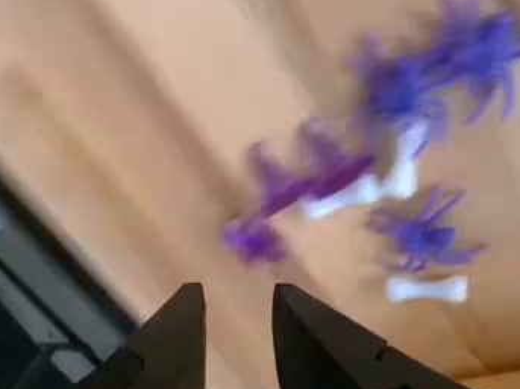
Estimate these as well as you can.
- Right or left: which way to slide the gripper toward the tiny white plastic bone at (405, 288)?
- Right, I think.
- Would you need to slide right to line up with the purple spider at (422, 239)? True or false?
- True.
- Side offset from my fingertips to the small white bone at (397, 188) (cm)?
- 4.9 cm right to line up with the small white bone at (397, 188).
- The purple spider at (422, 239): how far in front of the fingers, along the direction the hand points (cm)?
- I'd say 4.4 cm.
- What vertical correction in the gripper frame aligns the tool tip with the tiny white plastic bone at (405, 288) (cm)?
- In the gripper frame, the vertical correction needed to align with the tiny white plastic bone at (405, 288) is 2.2 cm down.
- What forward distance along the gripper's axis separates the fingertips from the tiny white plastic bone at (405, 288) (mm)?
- Around 47 mm to go.
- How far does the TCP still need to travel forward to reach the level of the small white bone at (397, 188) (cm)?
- 4.2 cm ahead.
